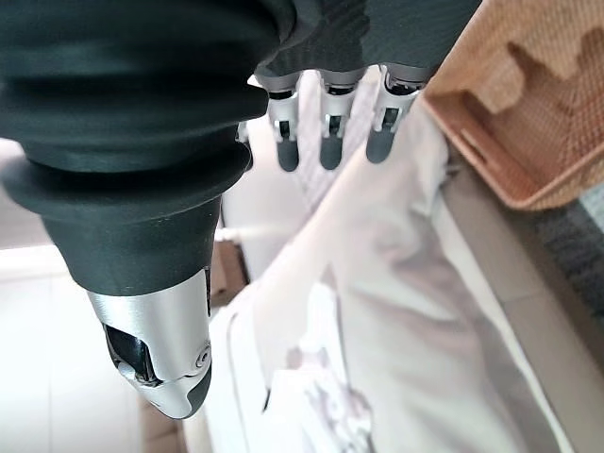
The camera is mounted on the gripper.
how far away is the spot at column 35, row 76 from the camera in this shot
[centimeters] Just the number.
5

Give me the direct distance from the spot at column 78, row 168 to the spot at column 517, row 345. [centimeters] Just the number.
52

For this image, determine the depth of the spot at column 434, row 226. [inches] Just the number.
18

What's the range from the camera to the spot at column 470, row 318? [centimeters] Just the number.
43

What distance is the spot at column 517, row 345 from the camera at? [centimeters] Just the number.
41

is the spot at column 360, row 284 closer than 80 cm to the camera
yes

